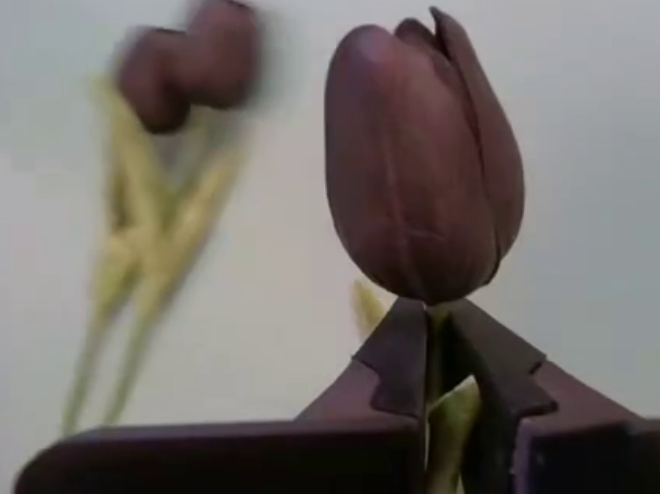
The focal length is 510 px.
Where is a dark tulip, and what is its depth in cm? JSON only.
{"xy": [424, 168], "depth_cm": 7.6}
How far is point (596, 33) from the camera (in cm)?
16.6
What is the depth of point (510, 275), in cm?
18.3
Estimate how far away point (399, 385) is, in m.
0.067
